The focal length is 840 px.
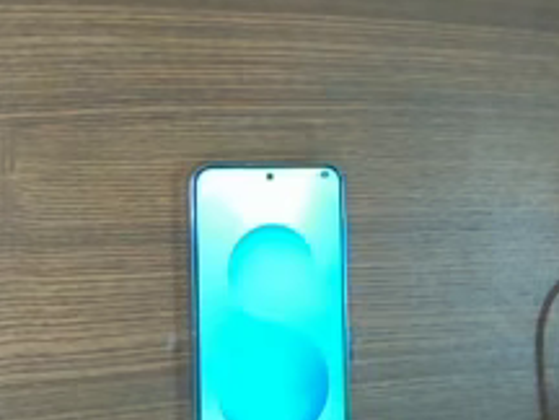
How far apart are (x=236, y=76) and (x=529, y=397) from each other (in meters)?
0.217

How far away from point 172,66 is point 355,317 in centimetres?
14.2

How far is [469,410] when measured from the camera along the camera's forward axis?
16.39 inches

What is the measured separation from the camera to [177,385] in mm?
362

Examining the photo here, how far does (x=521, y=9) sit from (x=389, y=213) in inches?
5.14

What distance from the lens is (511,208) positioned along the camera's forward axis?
0.425m

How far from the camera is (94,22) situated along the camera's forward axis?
0.347 m

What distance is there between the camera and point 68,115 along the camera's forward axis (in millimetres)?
344

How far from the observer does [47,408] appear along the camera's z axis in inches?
13.43

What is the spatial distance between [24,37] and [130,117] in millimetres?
55

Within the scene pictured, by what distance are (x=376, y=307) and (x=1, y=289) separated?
0.554ft

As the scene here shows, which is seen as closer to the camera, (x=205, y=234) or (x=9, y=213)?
(x=9, y=213)

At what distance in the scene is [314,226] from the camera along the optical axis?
37.5 centimetres

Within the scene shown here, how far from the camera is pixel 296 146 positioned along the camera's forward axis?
1.252 feet

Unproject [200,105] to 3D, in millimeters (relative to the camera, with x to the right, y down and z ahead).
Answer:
(-35, -46, 365)

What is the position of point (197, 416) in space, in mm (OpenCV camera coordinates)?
(-35, 87, 361)

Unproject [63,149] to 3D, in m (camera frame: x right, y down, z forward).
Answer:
(-0.090, -0.025, 0.343)

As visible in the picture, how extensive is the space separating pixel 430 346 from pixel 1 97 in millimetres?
227

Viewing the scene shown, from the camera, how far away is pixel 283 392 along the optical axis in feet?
1.214
